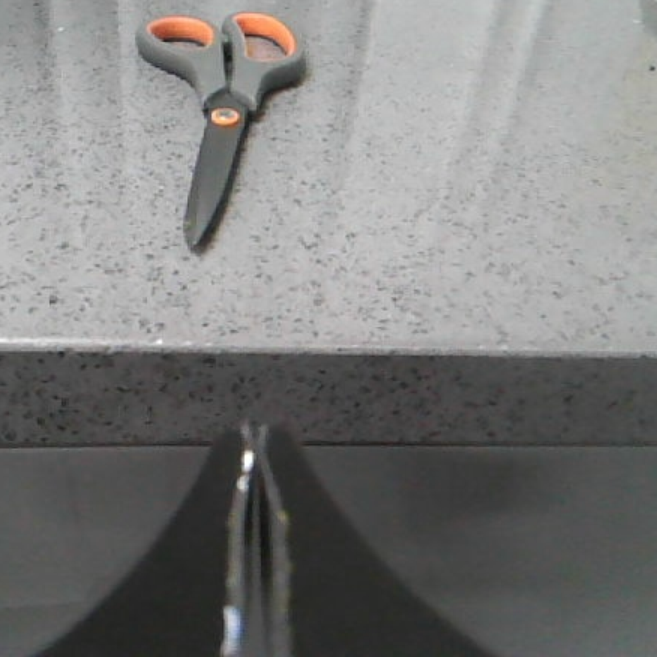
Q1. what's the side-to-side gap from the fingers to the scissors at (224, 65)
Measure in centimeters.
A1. 1.1 centimetres left

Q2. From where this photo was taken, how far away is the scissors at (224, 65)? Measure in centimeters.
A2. 32.6 centimetres

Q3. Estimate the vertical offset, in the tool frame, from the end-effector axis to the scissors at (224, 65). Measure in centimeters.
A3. 4.6 centimetres up

